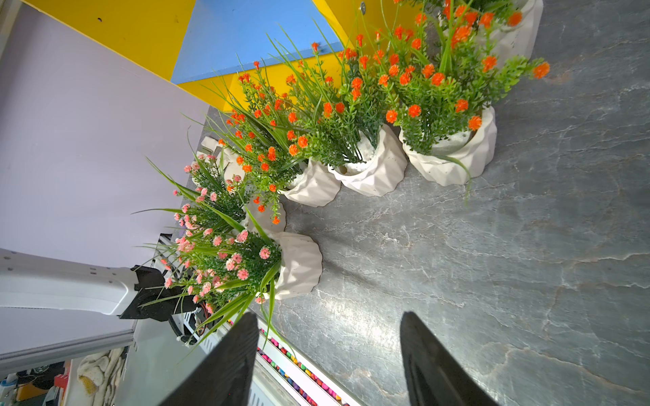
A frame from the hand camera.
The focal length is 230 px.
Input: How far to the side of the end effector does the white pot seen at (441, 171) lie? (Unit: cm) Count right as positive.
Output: 11.5
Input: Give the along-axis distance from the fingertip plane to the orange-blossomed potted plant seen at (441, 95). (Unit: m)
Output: 0.120
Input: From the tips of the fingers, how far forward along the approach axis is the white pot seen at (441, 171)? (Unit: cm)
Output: 15.8
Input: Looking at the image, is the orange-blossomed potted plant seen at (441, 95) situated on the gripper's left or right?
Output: right
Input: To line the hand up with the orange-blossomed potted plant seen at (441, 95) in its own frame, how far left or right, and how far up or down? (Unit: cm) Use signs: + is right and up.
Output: [8.3, 7.6]
